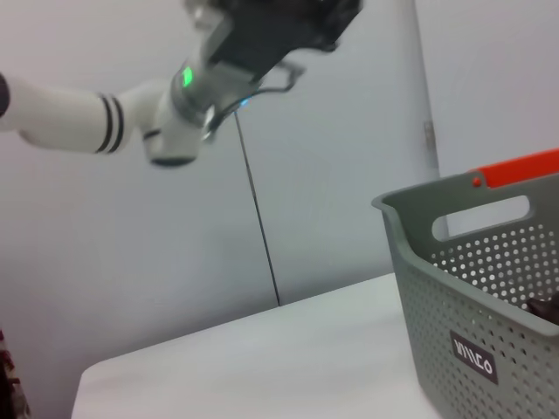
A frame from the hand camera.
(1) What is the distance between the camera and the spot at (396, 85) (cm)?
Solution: 81.2 cm
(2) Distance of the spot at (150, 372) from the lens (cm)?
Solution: 69.9 cm
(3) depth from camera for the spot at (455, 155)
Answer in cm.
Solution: 81.9 cm
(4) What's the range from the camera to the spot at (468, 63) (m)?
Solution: 0.777 m
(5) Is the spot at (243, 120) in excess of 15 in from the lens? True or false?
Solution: True
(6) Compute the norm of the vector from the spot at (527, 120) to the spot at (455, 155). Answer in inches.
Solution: 4.5 in
